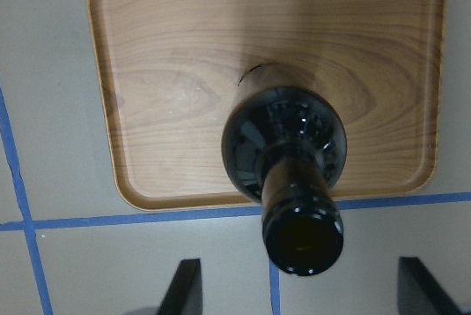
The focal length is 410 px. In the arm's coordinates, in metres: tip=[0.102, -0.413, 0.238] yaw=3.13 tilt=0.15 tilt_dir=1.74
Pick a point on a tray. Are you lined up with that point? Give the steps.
Tray: pixel (355, 23)
Where the gripper would land: (298, 274)
Gap right in the image ≈ 0.074 m
Gap up in the image ≈ 0.095 m
Image right, in the arm's axes = (cos(yaw), sin(yaw)) = (cos(3.13), sin(3.13)) = (-1.000, 0.012)
Image up, in the arm's axes = (-sin(yaw), cos(yaw)) = (-0.012, -1.000)
Move = gap right × image right + gap up × image up = 0.074 × (-1.000, 0.012) + 0.095 × (-0.012, -1.000) = (-0.075, -0.094) m
New position = tip + move = (0.102, -0.413) + (-0.075, -0.094) = (0.027, -0.507) m
Length of the move = √((-0.075)² + (-0.094)²) = 0.120 m
Lined up (within 0.02 m)? 0.120 ≥ 0.02, so no
